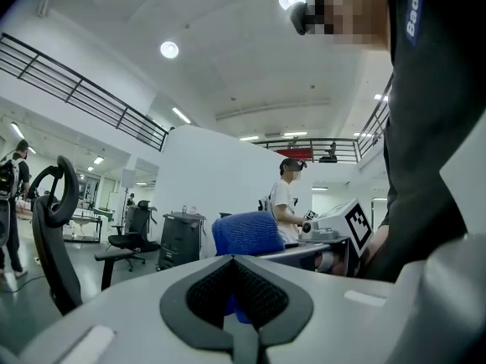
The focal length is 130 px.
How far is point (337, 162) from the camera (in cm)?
310.3
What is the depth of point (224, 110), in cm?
552.4
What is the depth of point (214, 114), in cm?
585.0
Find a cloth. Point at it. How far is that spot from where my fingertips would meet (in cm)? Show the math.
Where the fingertips would meet: pixel (240, 253), depth ~ 11.0 cm
Cloth: pixel (248, 234), depth ~ 14.5 cm
Forward = object depth - fingertip depth = 14.5 - 11.0 = 3.5 cm
Right of the fingertips ~ 1.2 cm
Down from the fingertips ~ -0.7 cm
Straight-line distance = sqrt(forward**2 + right**2 + down**2) = sqrt(3.5**2 + 1.2**2 + (-0.7)**2) = 3.8 cm
